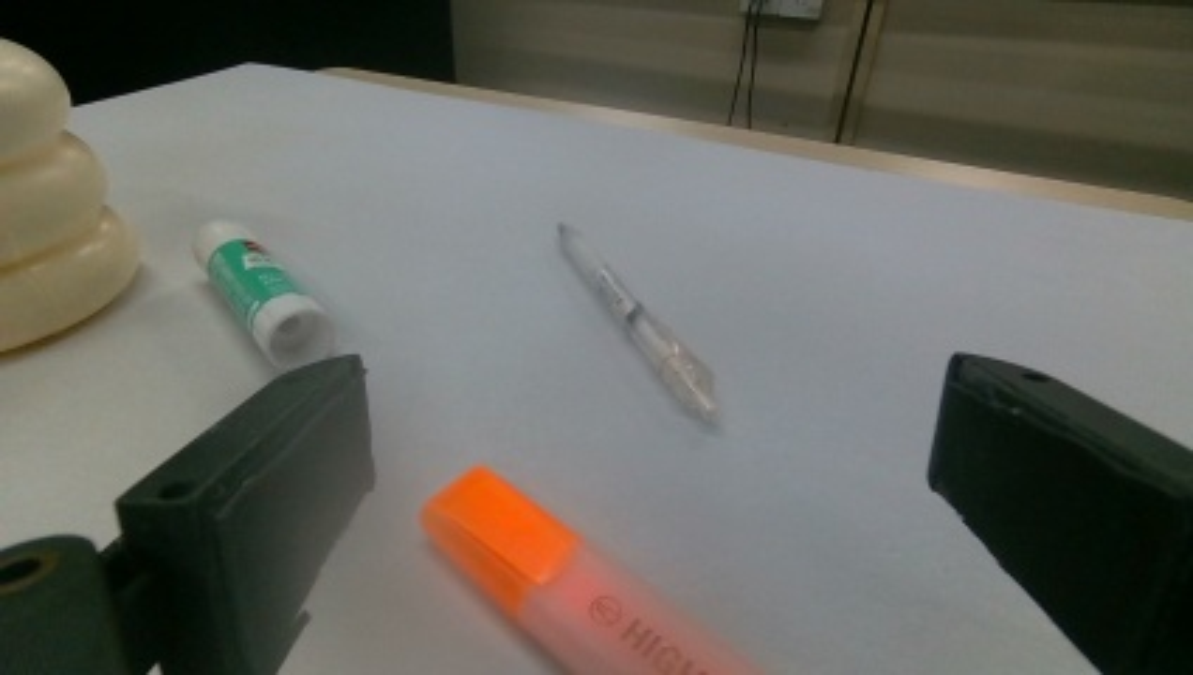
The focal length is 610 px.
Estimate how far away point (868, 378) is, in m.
0.222
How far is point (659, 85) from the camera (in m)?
1.527
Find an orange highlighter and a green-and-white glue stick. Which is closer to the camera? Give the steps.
Orange highlighter: at (564, 577), depth ≈ 14.1 cm
Green-and-white glue stick: at (263, 291), depth ≈ 22.4 cm
Depths: 14.1 < 22.4
Answer: orange highlighter
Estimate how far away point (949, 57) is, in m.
1.260
